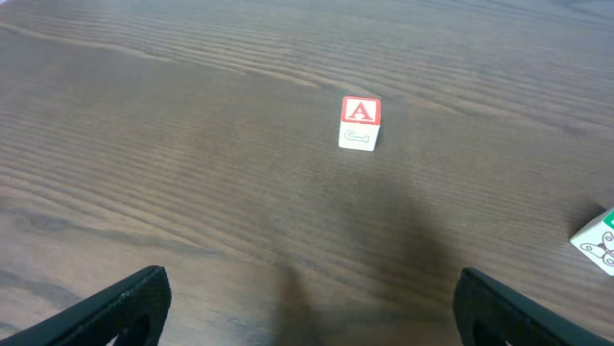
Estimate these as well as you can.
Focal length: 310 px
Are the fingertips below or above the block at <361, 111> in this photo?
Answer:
below
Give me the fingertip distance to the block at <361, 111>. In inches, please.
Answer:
7 in
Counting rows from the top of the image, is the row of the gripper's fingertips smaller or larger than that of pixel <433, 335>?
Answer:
smaller
